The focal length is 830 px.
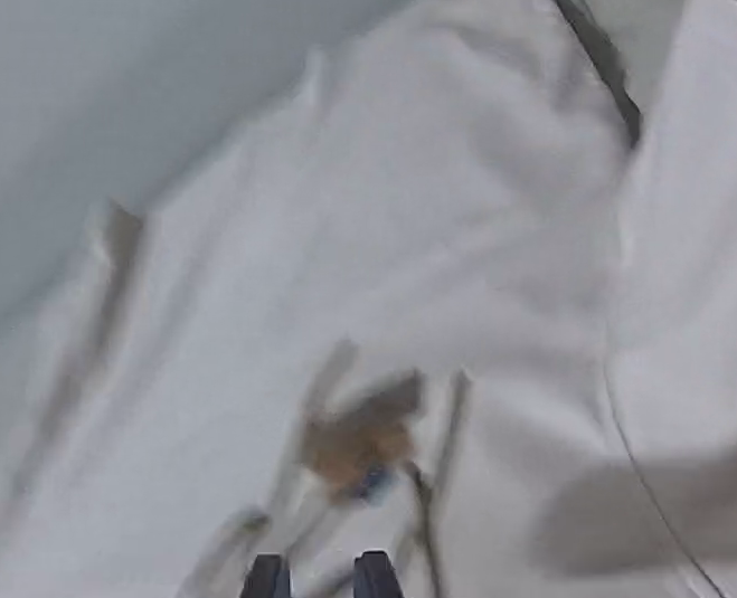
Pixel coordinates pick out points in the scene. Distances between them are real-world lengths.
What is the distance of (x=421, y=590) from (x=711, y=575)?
7.7 centimetres

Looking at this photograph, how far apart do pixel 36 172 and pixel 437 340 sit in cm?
51.5

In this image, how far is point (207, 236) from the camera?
1.640 ft

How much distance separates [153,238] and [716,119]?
0.430 m

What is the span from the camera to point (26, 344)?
64.3cm

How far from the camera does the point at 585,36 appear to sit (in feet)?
1.230

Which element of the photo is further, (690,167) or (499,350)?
(499,350)

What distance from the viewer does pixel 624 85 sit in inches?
12.87

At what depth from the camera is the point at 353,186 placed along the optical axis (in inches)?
16.15

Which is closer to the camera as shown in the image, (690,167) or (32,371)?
(690,167)

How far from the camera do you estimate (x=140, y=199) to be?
65.3cm

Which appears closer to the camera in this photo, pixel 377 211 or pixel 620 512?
pixel 620 512

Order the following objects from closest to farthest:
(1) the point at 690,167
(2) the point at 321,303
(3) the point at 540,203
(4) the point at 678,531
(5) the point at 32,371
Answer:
(4) the point at 678,531
(1) the point at 690,167
(3) the point at 540,203
(2) the point at 321,303
(5) the point at 32,371

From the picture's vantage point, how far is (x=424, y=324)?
29.7 centimetres

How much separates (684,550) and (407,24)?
15.79 inches

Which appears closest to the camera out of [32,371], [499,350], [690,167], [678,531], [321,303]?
[678,531]

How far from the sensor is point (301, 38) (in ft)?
1.835

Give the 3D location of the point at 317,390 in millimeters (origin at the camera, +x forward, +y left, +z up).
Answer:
(312, 19, -35)

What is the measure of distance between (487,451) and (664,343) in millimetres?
58

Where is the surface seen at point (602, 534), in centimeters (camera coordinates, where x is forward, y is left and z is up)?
(18.6, -5.6, -5.5)

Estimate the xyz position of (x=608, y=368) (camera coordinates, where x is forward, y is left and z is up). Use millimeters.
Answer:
(221, -66, -18)

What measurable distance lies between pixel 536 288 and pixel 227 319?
18.8 cm

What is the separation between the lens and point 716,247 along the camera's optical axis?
0.203 metres
